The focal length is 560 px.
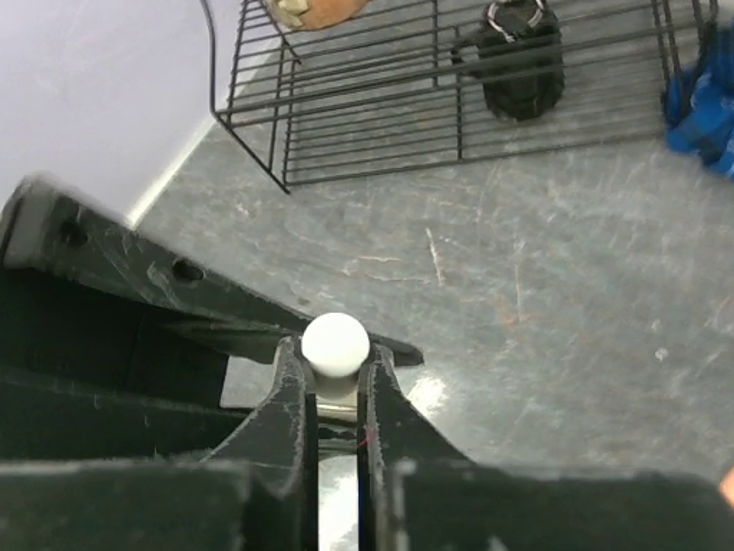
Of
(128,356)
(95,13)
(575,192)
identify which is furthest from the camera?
(95,13)

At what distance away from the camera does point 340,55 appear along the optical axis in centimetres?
73.5

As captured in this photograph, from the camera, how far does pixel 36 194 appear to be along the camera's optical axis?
14.3cm

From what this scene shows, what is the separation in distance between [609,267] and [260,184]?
41.7cm

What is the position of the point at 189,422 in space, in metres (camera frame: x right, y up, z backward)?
(-0.049, -0.041, -0.152)

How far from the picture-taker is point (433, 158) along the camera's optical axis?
64.0cm

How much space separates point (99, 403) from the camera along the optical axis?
0.457 ft

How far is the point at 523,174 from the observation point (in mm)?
601

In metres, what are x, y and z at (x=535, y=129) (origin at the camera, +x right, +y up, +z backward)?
(0.182, 0.157, -0.612)

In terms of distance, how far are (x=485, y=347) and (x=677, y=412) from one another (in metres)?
0.172

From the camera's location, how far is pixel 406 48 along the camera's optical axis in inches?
27.80

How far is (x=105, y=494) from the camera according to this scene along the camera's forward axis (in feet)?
0.110

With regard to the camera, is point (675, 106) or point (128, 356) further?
point (675, 106)

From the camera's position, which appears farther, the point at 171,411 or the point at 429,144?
the point at 429,144

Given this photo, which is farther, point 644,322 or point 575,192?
point 575,192

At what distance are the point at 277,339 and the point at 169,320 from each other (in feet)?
0.111

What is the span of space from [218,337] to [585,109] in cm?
54.1

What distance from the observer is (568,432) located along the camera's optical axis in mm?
506

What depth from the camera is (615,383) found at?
1.666ft

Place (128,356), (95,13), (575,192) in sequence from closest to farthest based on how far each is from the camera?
1. (128,356)
2. (575,192)
3. (95,13)

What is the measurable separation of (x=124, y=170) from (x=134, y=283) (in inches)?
27.44

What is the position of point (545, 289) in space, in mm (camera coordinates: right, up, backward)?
(175, -13, -555)

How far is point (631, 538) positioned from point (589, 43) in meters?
0.577
